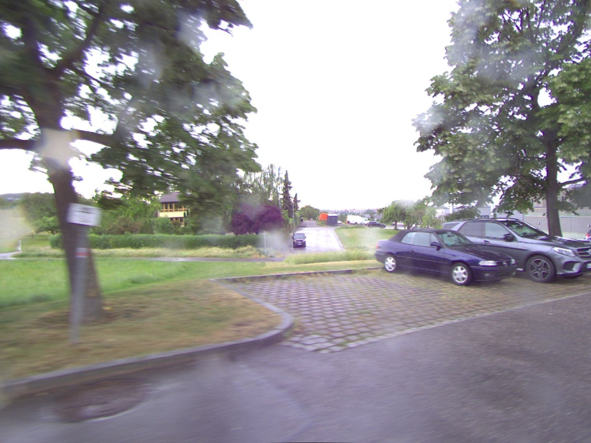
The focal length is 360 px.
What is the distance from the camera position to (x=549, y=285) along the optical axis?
890 centimetres

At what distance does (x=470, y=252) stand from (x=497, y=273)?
861mm

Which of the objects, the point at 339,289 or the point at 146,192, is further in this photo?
the point at 339,289

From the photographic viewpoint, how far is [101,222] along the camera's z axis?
54.5m

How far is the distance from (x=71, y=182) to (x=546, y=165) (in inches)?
548

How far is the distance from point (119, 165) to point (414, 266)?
8204 mm

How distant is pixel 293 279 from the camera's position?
378 inches

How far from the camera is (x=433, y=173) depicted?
13.5 metres

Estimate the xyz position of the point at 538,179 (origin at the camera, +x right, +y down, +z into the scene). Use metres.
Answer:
(8.44, -1.39, 12.21)

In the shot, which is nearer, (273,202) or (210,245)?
(210,245)

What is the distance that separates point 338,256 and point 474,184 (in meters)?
12.9

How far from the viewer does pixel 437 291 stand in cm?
798

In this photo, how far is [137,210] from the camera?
2074 inches

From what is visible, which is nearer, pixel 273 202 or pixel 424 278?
pixel 424 278

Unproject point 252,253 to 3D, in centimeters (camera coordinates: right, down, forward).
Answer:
(-467, 335, 4035)

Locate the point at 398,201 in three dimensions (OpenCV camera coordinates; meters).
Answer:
(18.64, -3.41, 64.84)

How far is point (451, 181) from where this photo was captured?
11.9 m

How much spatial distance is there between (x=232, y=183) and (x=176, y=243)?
39.8 m

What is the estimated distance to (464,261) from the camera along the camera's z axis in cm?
898

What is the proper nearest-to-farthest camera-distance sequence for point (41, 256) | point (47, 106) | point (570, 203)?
point (47, 106) → point (570, 203) → point (41, 256)

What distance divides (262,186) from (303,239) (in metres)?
12.7

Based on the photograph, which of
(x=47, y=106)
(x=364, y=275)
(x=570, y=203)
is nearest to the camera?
(x=47, y=106)

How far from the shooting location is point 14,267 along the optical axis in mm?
31180
